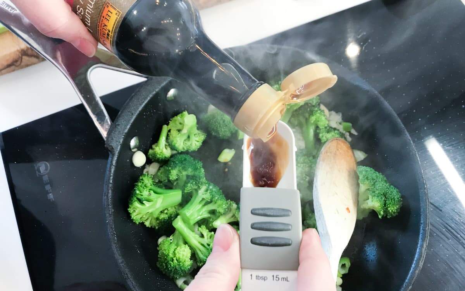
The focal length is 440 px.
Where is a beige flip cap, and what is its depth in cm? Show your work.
Location: (276, 100)
Endpoints: (237, 128), (328, 67)
Size in pixels = sqrt((328 - 237)^2 + (128 - 67)^2) = 110 px
Real size: about 9.5 cm
Depth = focal length * real size / size in pixels = 440 * 9.5 / 110 = 38.0 cm
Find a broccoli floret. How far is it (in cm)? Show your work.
Location: (153, 203)
Endpoints: (132, 190), (175, 216)
Size in pixels = sqrt((175 - 132)^2 + (216 - 190)^2) = 50 px
Real size: about 6.1 cm
Depth = focal length * real size / size in pixels = 440 * 6.1 / 50 = 53.7 cm
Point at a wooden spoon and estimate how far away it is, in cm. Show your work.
Location: (335, 198)
Endpoints: (334, 279), (337, 138)
Size in pixels = sqrt((337 - 334)^2 + (279 - 138)^2) = 141 px
Real size: about 16.7 cm
Depth = focal length * real size / size in pixels = 440 * 16.7 / 141 = 52.1 cm
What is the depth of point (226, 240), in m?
0.431
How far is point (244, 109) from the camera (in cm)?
38.3
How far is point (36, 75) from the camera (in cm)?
61.9
